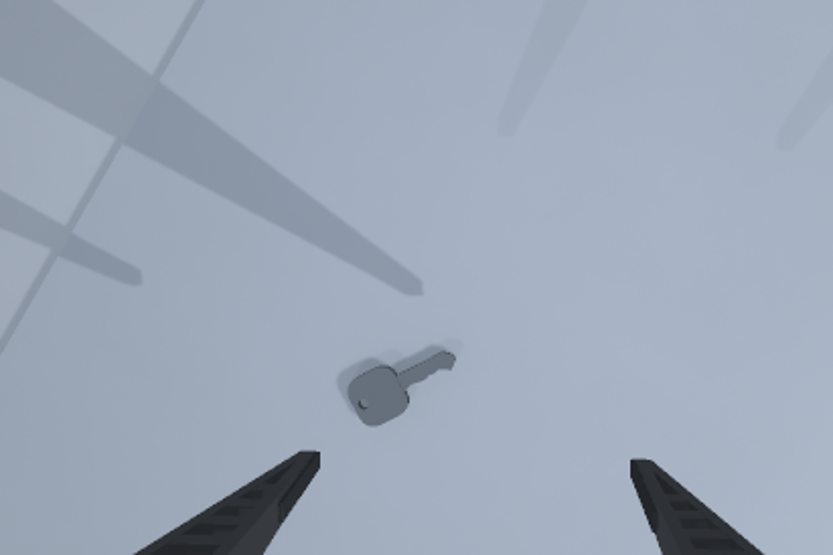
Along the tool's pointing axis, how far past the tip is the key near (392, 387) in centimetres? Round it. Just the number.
5
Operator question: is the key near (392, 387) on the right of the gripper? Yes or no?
No.
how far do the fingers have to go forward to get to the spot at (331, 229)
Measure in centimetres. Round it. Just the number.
5
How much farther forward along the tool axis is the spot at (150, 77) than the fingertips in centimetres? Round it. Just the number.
6
